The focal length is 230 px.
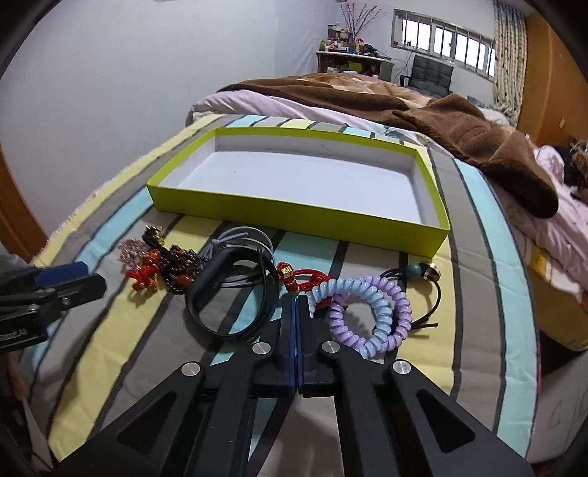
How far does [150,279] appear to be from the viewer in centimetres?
14.1

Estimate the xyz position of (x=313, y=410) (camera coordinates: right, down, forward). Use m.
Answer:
(0.011, 0.089, 0.098)

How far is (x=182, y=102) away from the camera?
1.061 m

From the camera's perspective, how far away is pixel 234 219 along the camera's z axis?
0.191m

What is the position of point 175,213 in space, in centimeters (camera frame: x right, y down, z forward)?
(-11.9, -3.3, 20.6)

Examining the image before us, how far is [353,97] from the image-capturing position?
60.6 cm

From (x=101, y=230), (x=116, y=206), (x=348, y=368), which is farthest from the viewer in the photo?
(x=116, y=206)

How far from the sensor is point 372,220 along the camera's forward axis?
0.154 metres

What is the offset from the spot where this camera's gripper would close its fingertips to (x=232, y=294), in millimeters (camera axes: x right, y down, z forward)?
(-42, -4, 18)

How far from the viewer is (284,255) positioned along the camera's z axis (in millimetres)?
170

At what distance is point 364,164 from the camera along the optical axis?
258 millimetres

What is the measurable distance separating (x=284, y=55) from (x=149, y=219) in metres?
2.081

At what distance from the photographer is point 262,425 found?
9.2cm

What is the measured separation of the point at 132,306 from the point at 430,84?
104.33 inches

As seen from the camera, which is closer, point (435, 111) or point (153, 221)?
point (153, 221)

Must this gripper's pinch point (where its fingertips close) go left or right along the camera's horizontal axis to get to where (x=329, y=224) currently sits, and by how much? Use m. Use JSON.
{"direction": "right", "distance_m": 0.027}

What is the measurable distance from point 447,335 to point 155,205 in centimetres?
28.5

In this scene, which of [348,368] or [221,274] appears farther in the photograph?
[221,274]

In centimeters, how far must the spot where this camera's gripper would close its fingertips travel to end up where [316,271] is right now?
3.3

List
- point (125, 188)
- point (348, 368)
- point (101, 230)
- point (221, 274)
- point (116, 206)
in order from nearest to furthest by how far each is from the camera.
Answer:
1. point (348, 368)
2. point (221, 274)
3. point (101, 230)
4. point (116, 206)
5. point (125, 188)

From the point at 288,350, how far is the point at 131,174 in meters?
0.346

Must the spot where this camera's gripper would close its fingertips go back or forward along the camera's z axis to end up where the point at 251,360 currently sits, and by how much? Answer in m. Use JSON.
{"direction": "back", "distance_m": 0.061}

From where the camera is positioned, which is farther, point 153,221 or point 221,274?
point 153,221

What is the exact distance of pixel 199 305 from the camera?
13.4cm

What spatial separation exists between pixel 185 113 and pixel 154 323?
1453 millimetres

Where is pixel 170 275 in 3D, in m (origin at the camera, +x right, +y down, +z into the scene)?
(-0.088, 0.021, 0.146)

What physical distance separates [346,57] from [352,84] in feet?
5.504
